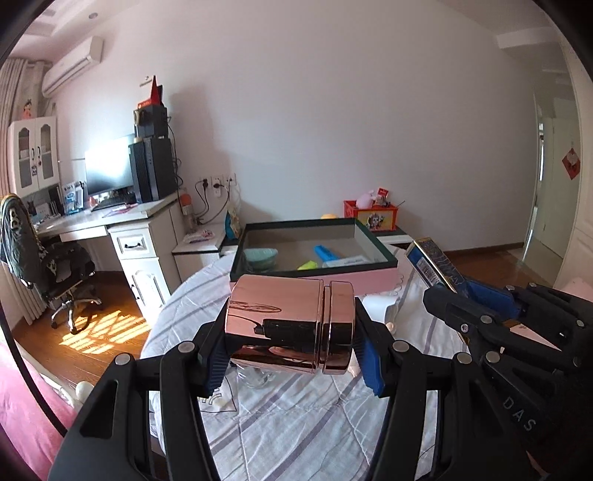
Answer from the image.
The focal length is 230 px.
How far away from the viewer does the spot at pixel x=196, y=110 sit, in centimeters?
124.6
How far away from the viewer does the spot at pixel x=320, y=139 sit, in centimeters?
139.4
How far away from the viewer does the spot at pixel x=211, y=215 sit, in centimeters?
151.5
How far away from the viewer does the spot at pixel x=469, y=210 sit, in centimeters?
165.8
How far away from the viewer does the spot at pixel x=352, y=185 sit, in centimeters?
152.8
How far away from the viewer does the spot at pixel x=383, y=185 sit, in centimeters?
154.1
